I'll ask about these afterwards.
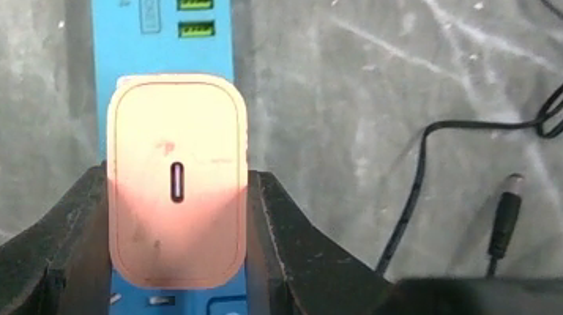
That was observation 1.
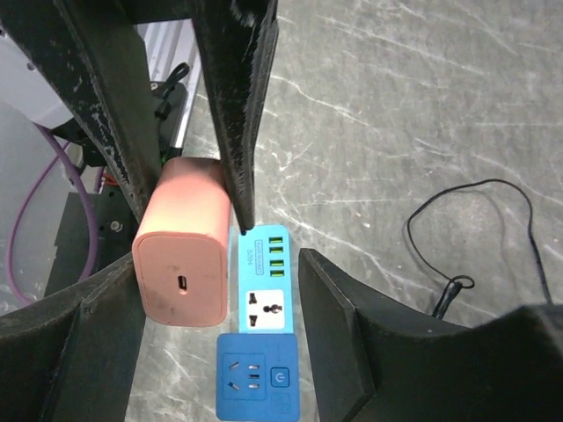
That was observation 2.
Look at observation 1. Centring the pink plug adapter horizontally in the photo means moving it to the right.
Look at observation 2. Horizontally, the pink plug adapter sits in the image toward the left.
